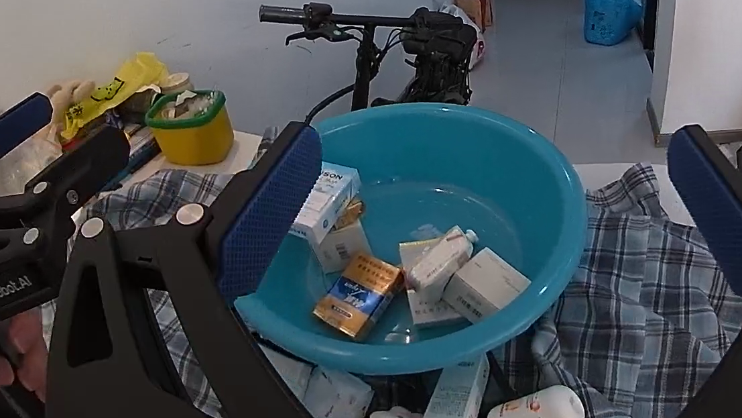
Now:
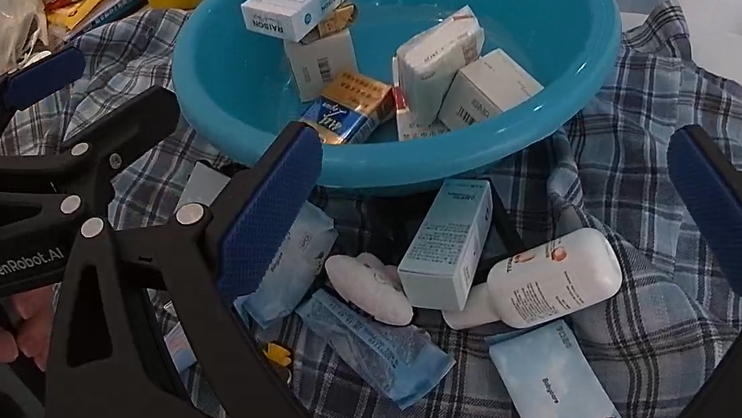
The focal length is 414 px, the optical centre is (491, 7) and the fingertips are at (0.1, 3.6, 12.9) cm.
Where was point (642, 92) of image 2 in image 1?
[614, 252]
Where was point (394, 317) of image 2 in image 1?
out of view
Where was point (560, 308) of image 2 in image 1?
out of view
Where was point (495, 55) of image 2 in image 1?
[483, 254]
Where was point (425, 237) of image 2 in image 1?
[440, 396]
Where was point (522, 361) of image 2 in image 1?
out of view
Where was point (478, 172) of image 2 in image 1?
[474, 356]
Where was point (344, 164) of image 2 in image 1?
[373, 359]
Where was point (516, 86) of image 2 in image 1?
[502, 280]
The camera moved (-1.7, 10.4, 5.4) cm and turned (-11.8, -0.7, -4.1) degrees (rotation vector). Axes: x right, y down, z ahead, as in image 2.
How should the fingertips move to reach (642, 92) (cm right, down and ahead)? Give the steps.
Same point in image 1: (614, 252)
Lens distortion: too large to triangulate
Estimated depth ≈ 33.7 cm
Right of the camera ≈ 13.1 cm
Down from the camera ≈ 7.4 cm
Offset = (right, down, depth) - fingertips = (13.1, 7.4, 33.7) - (0.1, 3.6, 12.9) = (13.0, 3.8, 20.8) cm
Is that point where the fingertips would close? no
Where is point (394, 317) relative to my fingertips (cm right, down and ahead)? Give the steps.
Same point in image 1: out of view, so can't triangulate
Estimated depth ≈ 14.4 cm
Right of the camera ≈ -4.4 cm
Down from the camera ≈ 14.0 cm
Offset = (right, down, depth) - fingertips = (-4.4, 14.0, 14.4) - (0.1, 3.6, 12.9) = (-4.5, 10.4, 1.5) cm
Is that point where the fingertips would close? no
